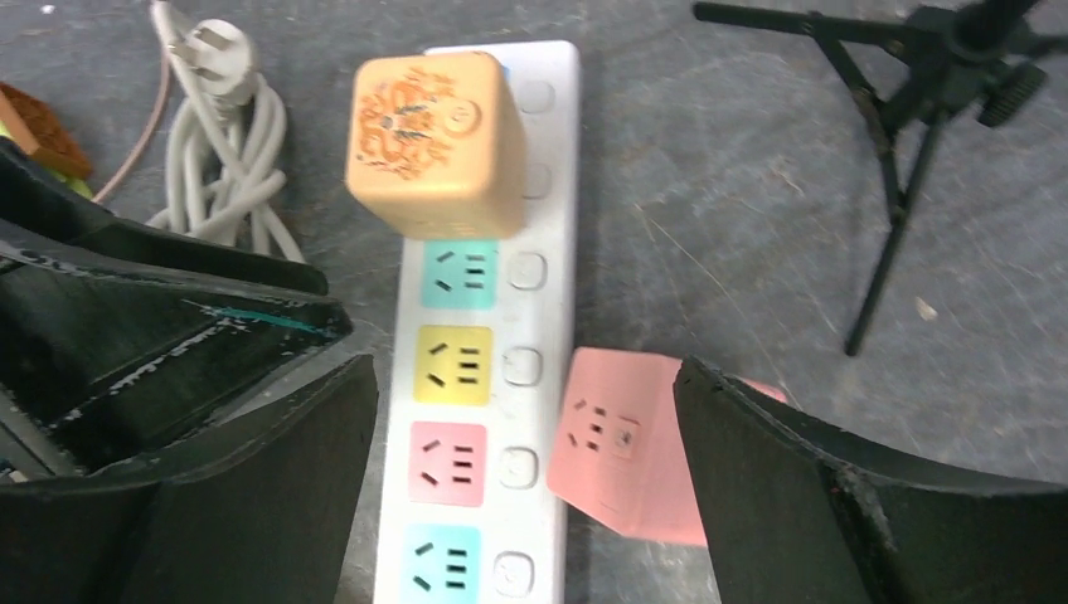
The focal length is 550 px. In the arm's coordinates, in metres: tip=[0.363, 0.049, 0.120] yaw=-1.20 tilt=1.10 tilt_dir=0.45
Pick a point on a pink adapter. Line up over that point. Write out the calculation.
Pink adapter: at (617, 464)
Where the gripper would land: (556, 382)
Error right in the picture ≈ 0.024 m
Error up in the picture ≈ -0.031 m
Picture right, in the arm's axes = (cos(yaw), sin(yaw)) = (cos(-1.20), sin(-1.20)) = (0.362, -0.932)
Picture up, in the arm's axes = (-sin(yaw), cos(yaw)) = (0.932, 0.362)
Move = error right × picture right + error up × picture up = 0.024 × (0.362, -0.932) + (-0.031) × (0.932, 0.362) = (-0.020, -0.034) m
Target = tip + move = (0.363, 0.049) + (-0.020, -0.034) = (0.343, 0.015) m
Distance to move = √((-0.020)² + (-0.034)²) = 0.039 m
Lined up already (within 0.02 m)? 0.039 ≥ 0.02, so no
